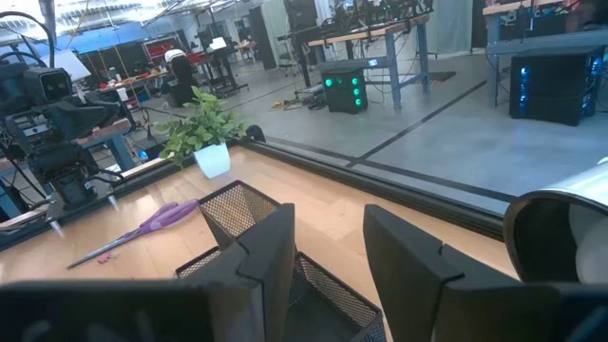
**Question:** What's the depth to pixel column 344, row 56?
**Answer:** about 380 cm

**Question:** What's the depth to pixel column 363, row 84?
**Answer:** about 352 cm

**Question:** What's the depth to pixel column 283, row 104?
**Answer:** about 467 cm

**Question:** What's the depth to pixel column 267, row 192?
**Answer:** about 53 cm

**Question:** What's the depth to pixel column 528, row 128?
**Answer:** about 231 cm

